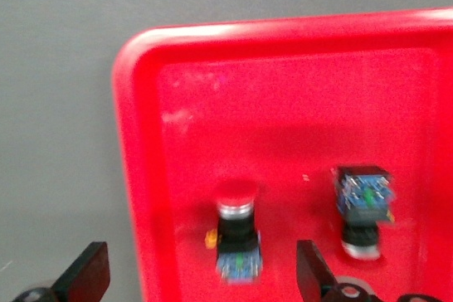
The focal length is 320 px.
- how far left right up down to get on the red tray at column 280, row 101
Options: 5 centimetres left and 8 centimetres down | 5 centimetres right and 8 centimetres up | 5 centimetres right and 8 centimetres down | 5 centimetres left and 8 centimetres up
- 5 centimetres right and 8 centimetres up
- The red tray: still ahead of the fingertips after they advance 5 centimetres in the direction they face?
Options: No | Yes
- Yes
